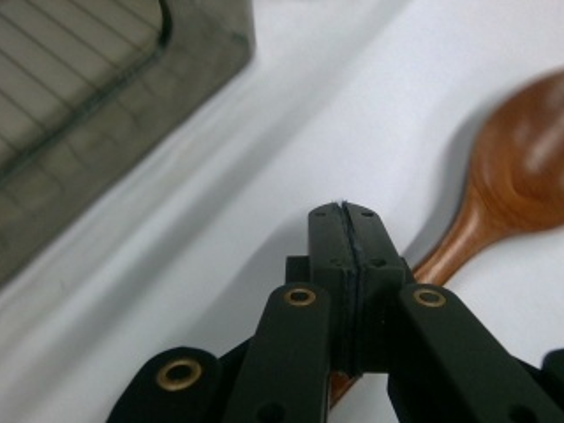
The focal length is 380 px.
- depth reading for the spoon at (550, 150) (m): 0.091
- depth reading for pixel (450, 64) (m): 0.140
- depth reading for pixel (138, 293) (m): 0.114
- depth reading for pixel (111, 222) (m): 0.121
